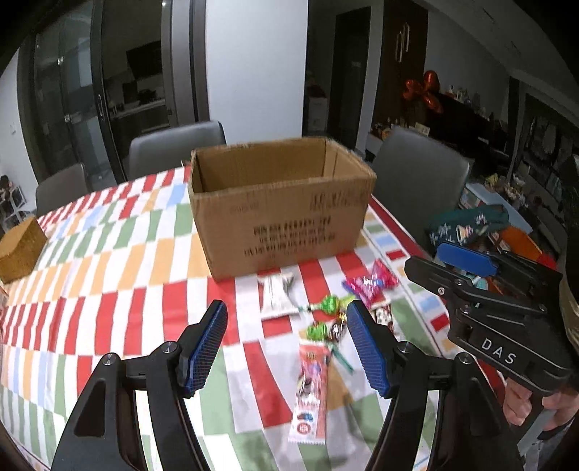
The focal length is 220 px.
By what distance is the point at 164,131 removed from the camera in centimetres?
63.5

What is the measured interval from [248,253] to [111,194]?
0.56 metres

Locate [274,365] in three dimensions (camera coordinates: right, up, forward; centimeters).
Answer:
(-1.4, -14.0, 23.7)

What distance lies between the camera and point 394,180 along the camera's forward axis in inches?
29.64

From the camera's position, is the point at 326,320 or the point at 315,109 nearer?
the point at 326,320

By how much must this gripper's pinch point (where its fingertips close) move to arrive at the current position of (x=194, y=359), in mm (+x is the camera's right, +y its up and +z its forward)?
(-33, -5, -64)

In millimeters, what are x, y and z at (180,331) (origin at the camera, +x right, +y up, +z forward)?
(-141, -113, 258)

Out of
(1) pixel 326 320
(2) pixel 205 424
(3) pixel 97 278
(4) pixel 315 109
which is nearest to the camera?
(2) pixel 205 424

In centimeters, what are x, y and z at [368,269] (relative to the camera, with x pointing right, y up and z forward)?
(13.3, -3.7, 34.4)

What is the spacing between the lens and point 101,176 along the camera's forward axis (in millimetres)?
1218

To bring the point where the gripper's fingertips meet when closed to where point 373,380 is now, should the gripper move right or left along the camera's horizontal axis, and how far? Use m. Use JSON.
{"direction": "right", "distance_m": 0.033}

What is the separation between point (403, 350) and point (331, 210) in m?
0.23

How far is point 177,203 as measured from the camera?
468mm

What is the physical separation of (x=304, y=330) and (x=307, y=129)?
11.810 ft

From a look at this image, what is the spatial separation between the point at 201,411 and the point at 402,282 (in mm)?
341

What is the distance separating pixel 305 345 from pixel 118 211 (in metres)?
0.55

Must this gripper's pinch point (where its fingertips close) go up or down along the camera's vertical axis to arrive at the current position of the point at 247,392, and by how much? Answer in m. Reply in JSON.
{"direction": "down", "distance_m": 0.130}

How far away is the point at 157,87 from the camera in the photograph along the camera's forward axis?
2.29 meters

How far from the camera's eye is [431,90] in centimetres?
173.1

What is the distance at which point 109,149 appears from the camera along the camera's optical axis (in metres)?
1.08

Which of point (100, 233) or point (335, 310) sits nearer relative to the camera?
point (335, 310)

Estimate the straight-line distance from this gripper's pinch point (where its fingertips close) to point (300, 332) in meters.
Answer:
0.16

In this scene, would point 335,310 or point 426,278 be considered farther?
point 335,310

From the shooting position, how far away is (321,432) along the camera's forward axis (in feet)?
0.57

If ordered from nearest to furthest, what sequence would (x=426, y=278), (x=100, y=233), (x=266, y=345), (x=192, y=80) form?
(x=426, y=278), (x=266, y=345), (x=100, y=233), (x=192, y=80)

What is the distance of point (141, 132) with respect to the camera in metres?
2.45

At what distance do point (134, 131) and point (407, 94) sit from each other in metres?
3.66
